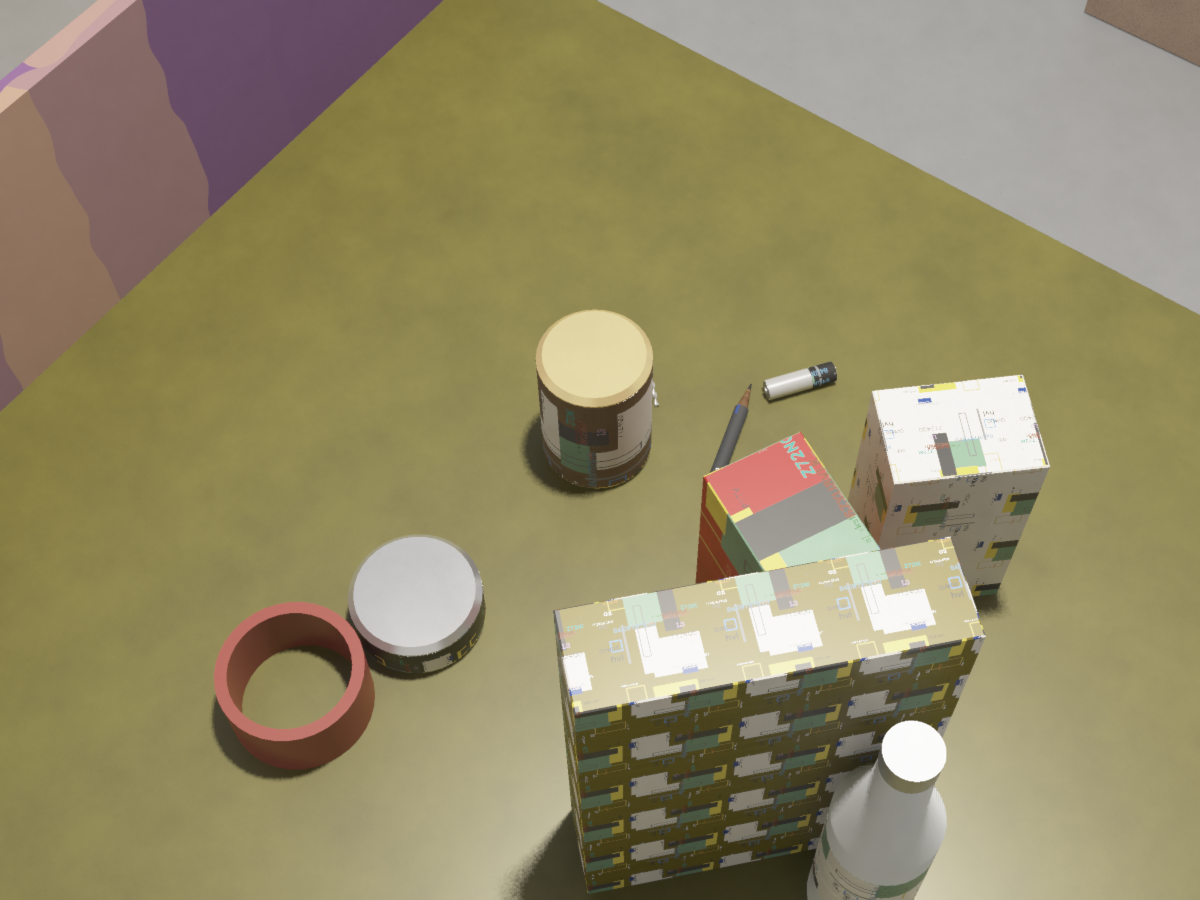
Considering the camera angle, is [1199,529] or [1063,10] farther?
[1063,10]

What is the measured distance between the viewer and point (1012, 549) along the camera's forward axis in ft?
3.40

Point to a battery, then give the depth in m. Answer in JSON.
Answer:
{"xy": [799, 380], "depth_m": 1.162}

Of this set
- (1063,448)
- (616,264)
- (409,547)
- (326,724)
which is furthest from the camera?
(616,264)

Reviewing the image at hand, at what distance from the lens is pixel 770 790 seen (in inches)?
35.37

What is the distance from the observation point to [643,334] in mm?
1070

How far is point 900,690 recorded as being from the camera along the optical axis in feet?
2.65

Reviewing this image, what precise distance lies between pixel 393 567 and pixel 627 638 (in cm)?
32.8

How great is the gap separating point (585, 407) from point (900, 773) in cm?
34.6

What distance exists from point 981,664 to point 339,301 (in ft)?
1.70

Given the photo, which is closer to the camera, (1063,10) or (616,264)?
(616,264)

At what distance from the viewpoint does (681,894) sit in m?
0.99

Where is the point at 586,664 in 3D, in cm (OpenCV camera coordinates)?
(-0.6, 9.8, 76.8)

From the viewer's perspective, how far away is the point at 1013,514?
1.00 metres

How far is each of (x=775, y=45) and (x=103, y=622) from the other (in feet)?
4.86

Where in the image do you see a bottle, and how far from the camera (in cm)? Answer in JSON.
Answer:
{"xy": [883, 822], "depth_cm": 83.7}

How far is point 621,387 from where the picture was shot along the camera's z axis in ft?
3.43

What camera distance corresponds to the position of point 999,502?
3.219 ft

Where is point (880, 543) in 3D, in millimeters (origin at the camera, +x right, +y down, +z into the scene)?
(168, 56, 1009)
